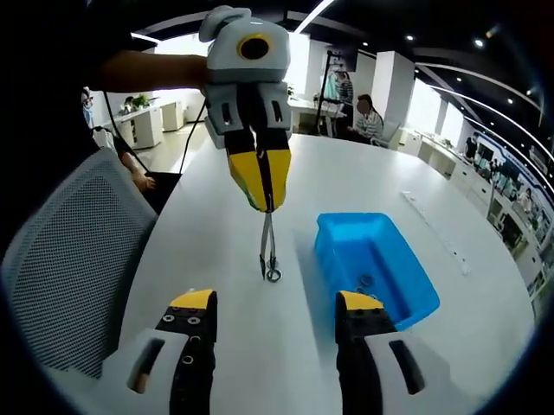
Identify the one closer to the camera: the surface at (144, 131) or the surface at (345, 264). Reply in plain English.
Of the surface at (144, 131) and the surface at (345, 264), the one in front from the camera's view is the surface at (345, 264).

which one is more distant the surface at (152, 250) or the surface at (366, 80)
Reply in plain English.
Checking the surface at (152, 250) against the surface at (366, 80), the farther from the camera turns out to be the surface at (366, 80).

The surface at (430, 173) or the surface at (345, 268): which one is farther away from the camera? Reply in plain English.
Seen from the camera, of the surface at (430, 173) and the surface at (345, 268) the further one is the surface at (430, 173).

Along the viewing direction, how far away is the surface at (297, 170)? Reply in plain English.
The distance between the camera and the surface at (297, 170) comes out to 45.3 cm.

Taking depth into account, what's the distance between the surface at (345, 264) and the surface at (366, 80)? Reply in plain English.
The direct distance between the surface at (345, 264) and the surface at (366, 80) works out to 463.5 cm.

